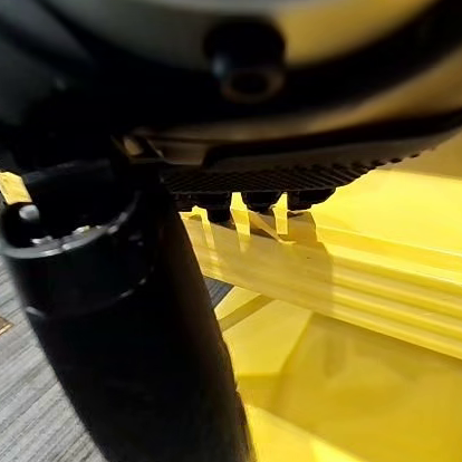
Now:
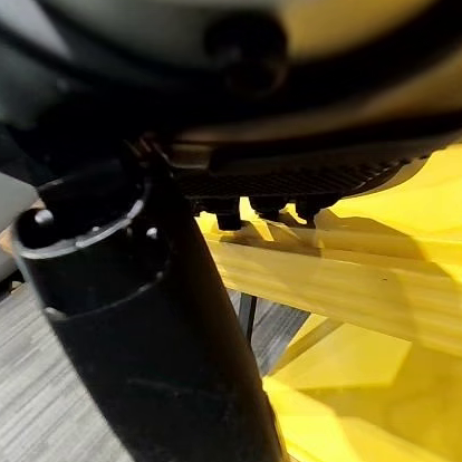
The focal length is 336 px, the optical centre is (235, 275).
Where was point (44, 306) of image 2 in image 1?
on the gripper
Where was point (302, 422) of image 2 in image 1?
hidden
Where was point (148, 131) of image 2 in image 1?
on the gripper
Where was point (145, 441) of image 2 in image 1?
on the gripper
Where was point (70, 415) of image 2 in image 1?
out of view
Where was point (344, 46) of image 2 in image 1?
on the gripper
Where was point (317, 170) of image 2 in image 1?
on the gripper
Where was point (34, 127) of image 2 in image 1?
on the gripper
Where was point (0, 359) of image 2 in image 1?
out of view
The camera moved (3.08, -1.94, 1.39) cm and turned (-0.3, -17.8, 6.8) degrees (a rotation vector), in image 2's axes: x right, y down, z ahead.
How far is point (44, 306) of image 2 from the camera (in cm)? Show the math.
In image 1: it moves with the camera, so can't triangulate
Depth by eye ~ 5.8 cm
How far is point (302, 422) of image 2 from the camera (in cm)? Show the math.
In image 1: hidden, so can't triangulate
Depth by eye ~ 51.6 cm
